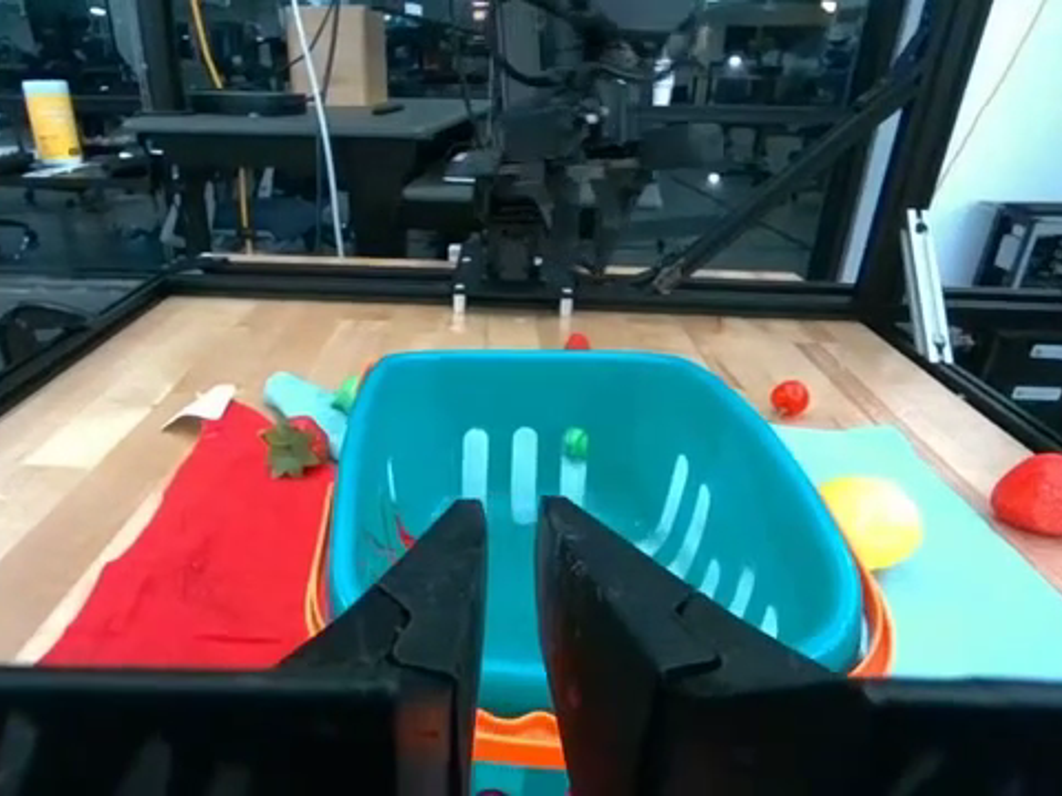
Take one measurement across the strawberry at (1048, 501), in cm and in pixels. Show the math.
Real span ≈ 4.4 cm
Endpoints: (1043, 534), (1057, 453)
Span in the image = √((1057 - 1043)² + (534 - 453)²) = 82 px
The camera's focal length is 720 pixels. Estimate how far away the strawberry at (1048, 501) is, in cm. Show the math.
Depth = focal length × real span / span in the image = 720 × 4.4 / 82 = 38.6 cm
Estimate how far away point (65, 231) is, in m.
3.536
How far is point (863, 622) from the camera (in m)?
0.201
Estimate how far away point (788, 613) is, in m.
0.233
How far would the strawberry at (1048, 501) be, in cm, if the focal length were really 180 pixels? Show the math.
Depth = focal length × real span / span in the image = 180 × 4.4 / 82 = 9.7 cm
